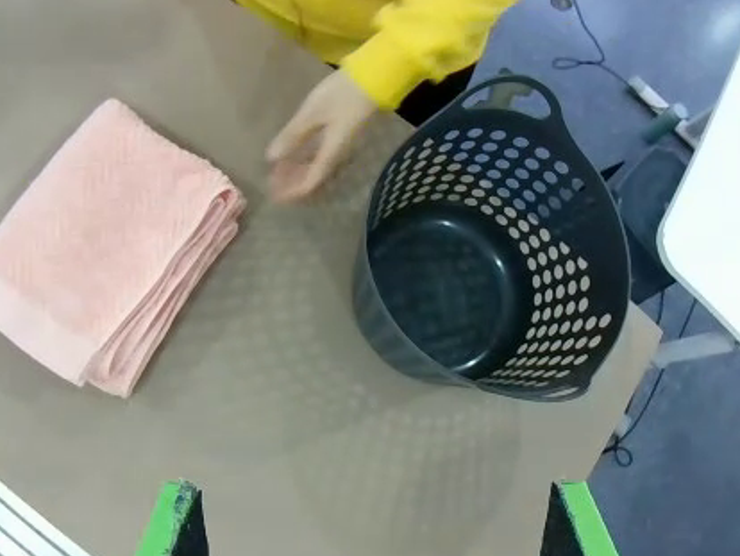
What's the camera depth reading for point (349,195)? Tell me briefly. Looks like 0.721 m.
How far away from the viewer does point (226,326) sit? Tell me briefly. Roughly 0.660 m.
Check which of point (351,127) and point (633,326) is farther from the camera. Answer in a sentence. Point (633,326) is deeper.
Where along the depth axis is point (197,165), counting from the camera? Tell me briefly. 0.624 m from the camera.
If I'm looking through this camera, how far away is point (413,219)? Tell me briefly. Depth: 0.725 m.
